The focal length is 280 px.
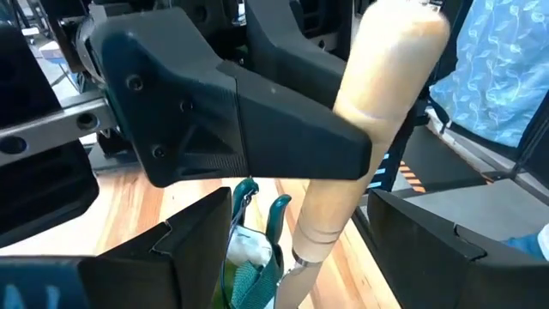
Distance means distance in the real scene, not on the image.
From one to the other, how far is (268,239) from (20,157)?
0.156m

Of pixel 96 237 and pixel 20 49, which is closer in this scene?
pixel 20 49

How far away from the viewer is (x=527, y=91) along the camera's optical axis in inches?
60.96

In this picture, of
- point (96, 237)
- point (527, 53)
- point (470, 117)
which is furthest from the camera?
point (470, 117)

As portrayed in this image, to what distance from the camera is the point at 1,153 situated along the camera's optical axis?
83 mm

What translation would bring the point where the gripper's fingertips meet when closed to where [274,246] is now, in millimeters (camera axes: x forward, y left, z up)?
(99, 12, -48)

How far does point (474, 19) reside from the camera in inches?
69.31

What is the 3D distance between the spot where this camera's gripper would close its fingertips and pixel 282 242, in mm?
287

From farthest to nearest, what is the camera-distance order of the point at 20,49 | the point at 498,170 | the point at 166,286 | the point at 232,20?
the point at 498,170 → the point at 232,20 → the point at 20,49 → the point at 166,286

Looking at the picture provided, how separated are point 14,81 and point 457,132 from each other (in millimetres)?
2442

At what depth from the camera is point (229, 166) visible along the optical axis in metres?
0.081

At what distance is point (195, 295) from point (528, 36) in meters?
2.100

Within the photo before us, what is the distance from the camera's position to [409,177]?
1.714 meters

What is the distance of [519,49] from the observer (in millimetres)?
1543

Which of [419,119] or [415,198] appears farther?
[415,198]

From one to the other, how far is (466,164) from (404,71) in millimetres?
2121

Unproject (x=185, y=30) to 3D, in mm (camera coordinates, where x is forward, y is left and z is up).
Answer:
(83, 27, 38)

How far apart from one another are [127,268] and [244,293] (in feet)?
0.491

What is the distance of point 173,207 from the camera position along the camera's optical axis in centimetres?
44.1

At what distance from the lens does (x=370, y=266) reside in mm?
348

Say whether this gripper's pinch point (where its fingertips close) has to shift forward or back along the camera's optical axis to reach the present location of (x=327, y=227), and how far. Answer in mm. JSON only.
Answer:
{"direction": "back", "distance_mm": 19}

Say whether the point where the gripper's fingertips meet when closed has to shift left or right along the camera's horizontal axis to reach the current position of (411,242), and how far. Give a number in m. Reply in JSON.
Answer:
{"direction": "right", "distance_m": 0.029}

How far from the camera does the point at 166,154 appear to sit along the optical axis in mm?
89

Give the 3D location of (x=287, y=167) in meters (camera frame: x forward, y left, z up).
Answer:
(0.073, -0.003, -0.003)

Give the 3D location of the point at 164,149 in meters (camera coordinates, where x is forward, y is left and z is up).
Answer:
(0.089, 0.036, 0.002)

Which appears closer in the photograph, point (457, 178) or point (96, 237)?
point (96, 237)

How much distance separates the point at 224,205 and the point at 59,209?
0.064 metres
